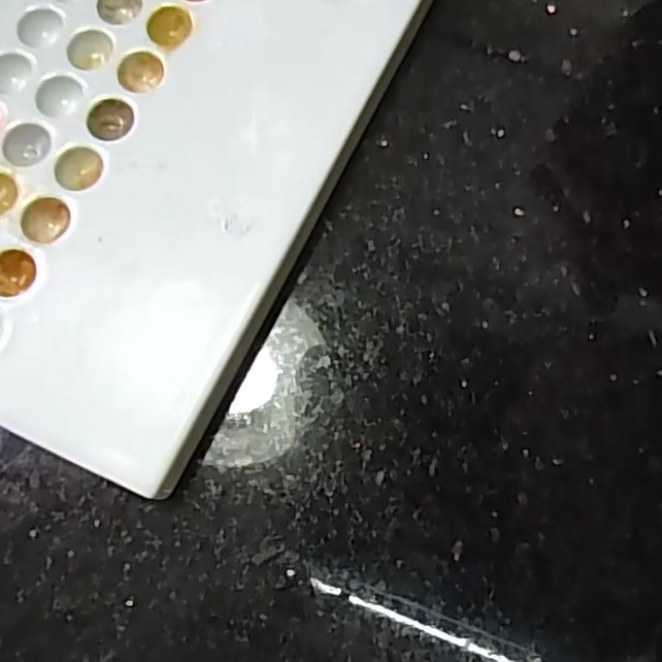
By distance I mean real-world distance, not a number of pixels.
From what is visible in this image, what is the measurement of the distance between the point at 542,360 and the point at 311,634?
78mm

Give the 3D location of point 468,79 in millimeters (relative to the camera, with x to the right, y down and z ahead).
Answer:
(36, -64, 171)

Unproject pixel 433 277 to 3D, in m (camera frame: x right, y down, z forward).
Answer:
(0.025, -0.012, 0.157)

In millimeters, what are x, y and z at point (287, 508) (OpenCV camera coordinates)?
(-9, 39, 145)

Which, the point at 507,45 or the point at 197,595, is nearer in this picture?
the point at 197,595

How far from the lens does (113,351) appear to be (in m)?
0.14

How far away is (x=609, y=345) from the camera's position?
15.1 centimetres

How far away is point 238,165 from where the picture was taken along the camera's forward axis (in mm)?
156

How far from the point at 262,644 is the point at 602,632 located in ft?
0.23

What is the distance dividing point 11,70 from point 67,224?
4.2 cm

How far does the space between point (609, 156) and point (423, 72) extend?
0.05 m

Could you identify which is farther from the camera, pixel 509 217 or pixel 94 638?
pixel 509 217

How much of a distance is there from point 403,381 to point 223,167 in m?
0.06

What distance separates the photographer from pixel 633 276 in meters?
0.15

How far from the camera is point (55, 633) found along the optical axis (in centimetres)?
14.0

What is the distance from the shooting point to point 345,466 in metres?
0.15

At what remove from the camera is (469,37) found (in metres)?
0.17

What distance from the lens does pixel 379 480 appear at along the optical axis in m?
0.14

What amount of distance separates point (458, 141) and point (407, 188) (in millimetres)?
18

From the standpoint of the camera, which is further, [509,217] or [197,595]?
[509,217]

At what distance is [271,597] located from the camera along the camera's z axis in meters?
0.14
